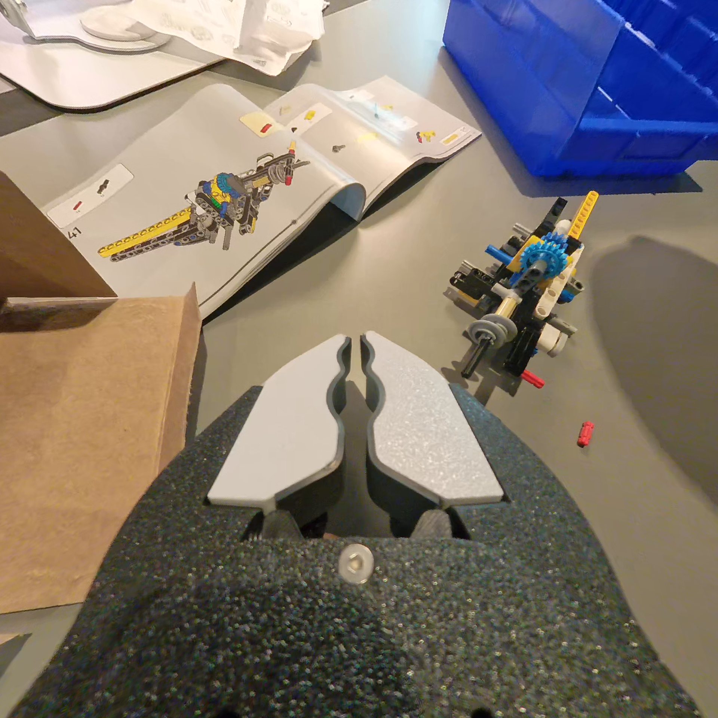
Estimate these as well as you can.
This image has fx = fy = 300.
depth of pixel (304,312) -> 18.6 centimeters
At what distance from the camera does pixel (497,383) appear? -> 18.2 centimeters
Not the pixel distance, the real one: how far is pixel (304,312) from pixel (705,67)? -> 46.3 centimeters
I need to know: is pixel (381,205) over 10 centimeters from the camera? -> Yes
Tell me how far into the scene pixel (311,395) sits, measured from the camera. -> 9.1 centimeters
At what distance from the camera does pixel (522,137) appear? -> 28.2 centimeters
